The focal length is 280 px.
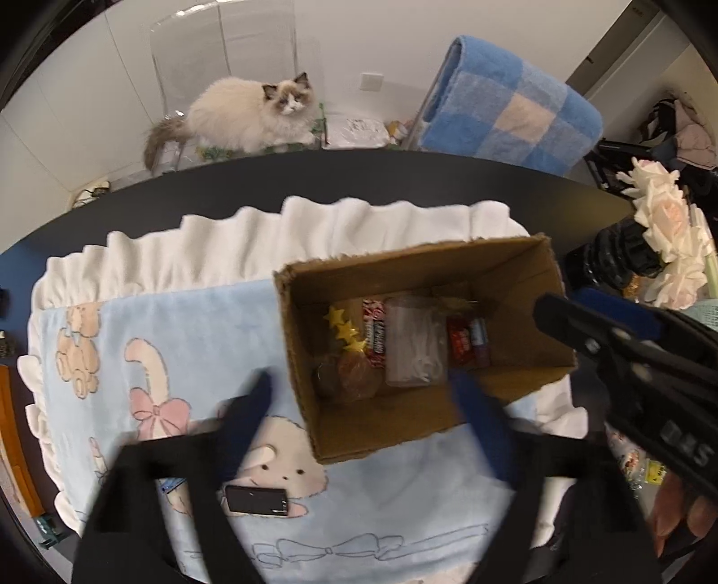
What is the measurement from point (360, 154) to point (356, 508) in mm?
430

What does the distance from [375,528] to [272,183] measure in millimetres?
425

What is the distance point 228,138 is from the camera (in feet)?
1.940

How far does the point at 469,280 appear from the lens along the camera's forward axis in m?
0.293

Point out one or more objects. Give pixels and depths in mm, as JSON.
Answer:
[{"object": "open brown cardboard box", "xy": [426, 342], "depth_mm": 271}, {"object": "dark table", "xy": [404, 180], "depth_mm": 334}, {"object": "red wrapper", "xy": [462, 344], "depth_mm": 268}, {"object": "white frill", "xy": [134, 268], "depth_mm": 244}]

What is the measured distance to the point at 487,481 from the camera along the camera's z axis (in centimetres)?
25.5

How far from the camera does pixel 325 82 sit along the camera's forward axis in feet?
2.806

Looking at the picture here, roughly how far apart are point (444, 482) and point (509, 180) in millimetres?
437

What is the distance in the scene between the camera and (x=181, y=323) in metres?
0.245

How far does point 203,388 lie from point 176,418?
0.054 metres

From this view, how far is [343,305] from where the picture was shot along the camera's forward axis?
27.1cm

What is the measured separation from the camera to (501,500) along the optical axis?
9.81 inches

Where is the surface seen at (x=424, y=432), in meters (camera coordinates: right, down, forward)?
(0.033, 0.074, 0.135)

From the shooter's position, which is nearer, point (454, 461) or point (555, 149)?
point (454, 461)

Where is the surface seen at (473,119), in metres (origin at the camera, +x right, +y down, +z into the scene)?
(0.227, -0.372, 0.458)

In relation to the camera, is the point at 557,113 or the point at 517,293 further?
the point at 557,113

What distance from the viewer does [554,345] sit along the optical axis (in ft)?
0.591

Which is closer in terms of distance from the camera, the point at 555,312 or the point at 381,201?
the point at 555,312
